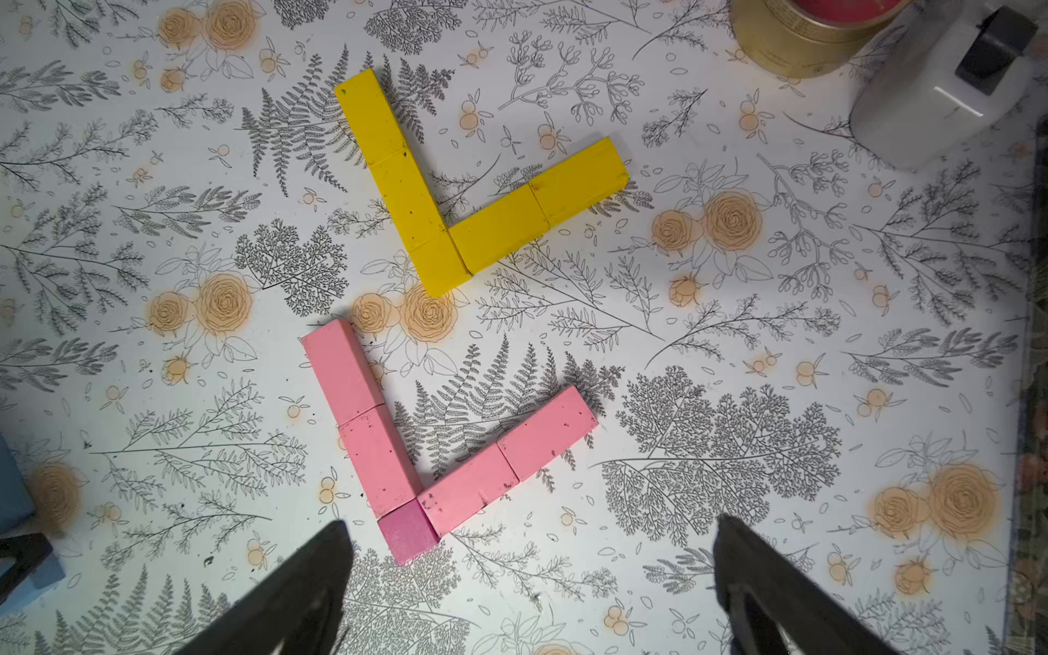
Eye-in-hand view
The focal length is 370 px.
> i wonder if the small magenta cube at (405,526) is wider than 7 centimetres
no
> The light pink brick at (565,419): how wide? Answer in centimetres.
around 2.9 centimetres
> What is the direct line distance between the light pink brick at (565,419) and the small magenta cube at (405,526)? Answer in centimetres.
around 12.1 centimetres
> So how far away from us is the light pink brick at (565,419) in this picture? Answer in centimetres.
around 23.6 centimetres
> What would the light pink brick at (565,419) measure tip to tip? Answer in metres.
around 0.060 metres
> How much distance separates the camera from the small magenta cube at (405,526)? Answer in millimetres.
around 235 millimetres
